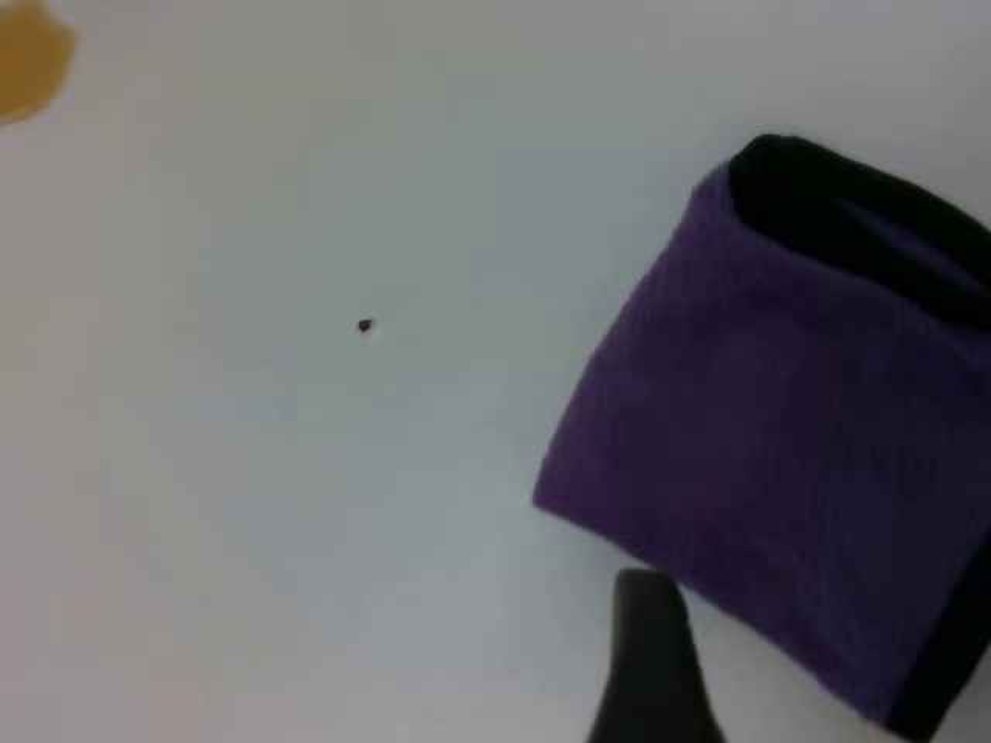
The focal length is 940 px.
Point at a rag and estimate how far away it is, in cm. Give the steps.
Position in the image: (790, 434)
Endpoints: (723, 608), (967, 217)
Size in the image = √((967 - 723)² + (608 - 217)²) = 461 px
Real size ≈ 11.3 cm
Distance from the camera = focal length × real size / size in the image = 940 × 11.3 / 461 = 23.0 cm
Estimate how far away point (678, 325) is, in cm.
23.5
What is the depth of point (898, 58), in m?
0.25
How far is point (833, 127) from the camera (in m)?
0.25
